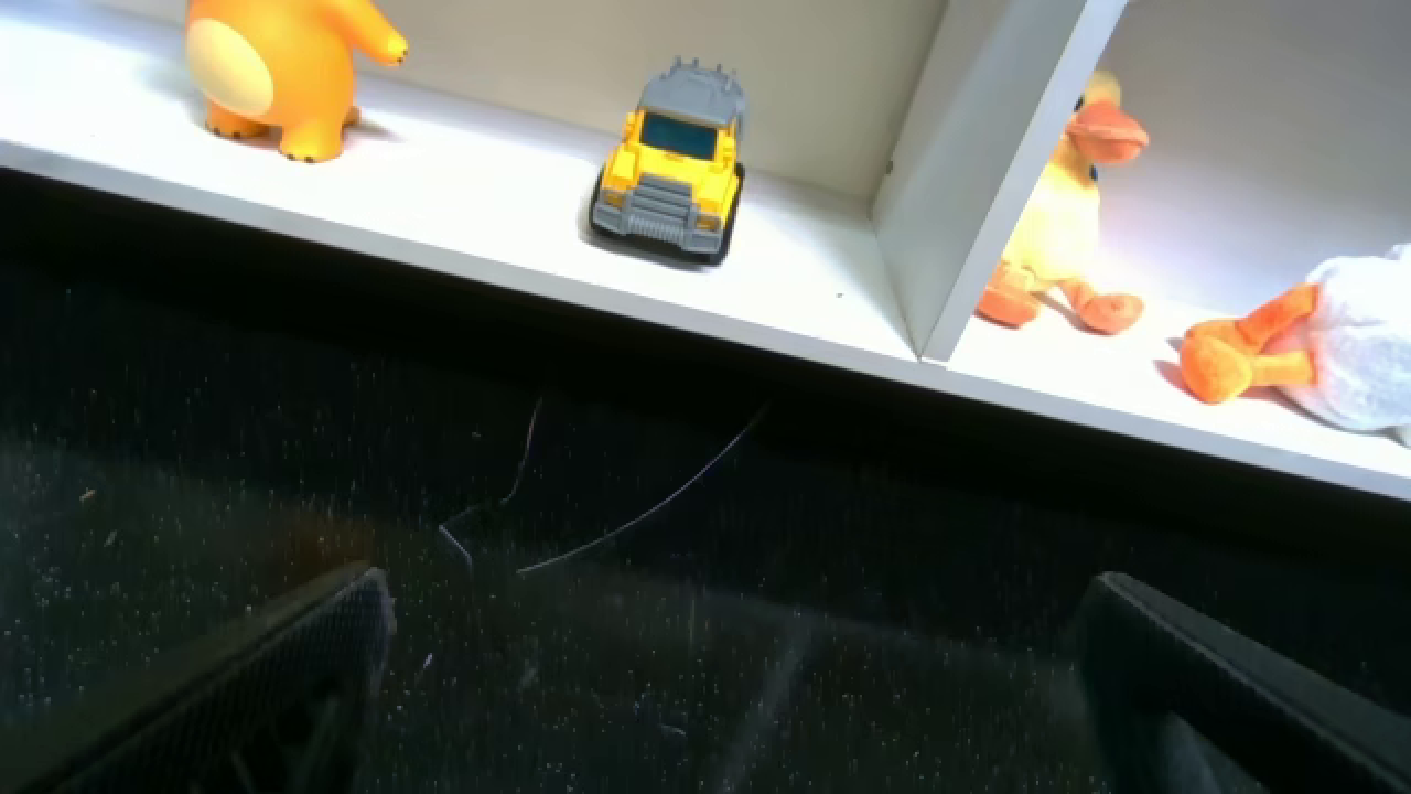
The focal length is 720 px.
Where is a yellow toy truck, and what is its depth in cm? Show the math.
Pixel: (673, 173)
Edge pixels: (656, 239), (705, 70)
Apparent span = sqrt((705 - 656)^2 + (239 - 70)^2) = 176 px
Actual span: about 7.3 cm
Distance = focal length * actual span / apparent span = 720 * 7.3 / 176 = 29.9 cm
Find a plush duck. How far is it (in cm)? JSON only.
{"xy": [1050, 250], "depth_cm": 34.2}
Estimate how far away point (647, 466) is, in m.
0.351
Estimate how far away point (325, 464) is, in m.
0.306
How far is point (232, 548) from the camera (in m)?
0.262
